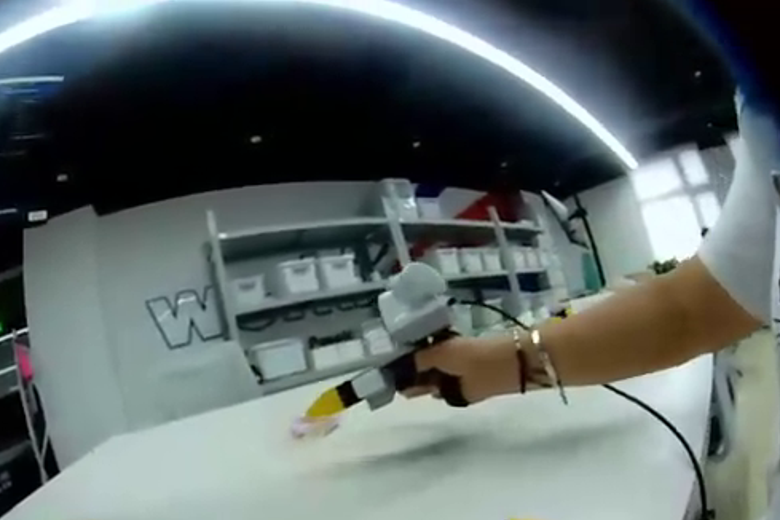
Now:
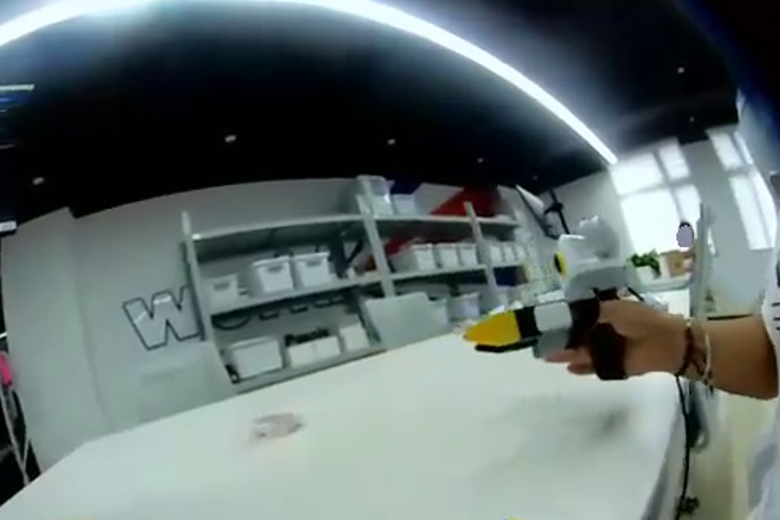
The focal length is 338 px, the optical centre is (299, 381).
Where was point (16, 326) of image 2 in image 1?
[38, 321]
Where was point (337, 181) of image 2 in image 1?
[362, 183]
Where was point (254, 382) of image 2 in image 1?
[279, 383]
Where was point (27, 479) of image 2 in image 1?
[45, 476]
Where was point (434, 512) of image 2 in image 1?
[490, 514]
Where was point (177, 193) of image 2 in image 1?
[203, 193]
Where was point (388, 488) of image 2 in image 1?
[439, 490]
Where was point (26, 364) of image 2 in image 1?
[47, 359]
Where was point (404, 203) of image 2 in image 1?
[428, 206]
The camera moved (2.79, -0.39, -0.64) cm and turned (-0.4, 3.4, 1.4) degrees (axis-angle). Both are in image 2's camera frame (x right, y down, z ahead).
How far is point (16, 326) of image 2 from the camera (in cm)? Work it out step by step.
Match in image 1: (38, 321)
Lens distortion: too large to triangulate
Estimated depth ≈ 201.5 cm
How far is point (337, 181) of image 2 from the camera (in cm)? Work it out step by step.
Match in image 1: (362, 183)
Lens distortion: too large to triangulate
Estimated depth ≈ 350.1 cm
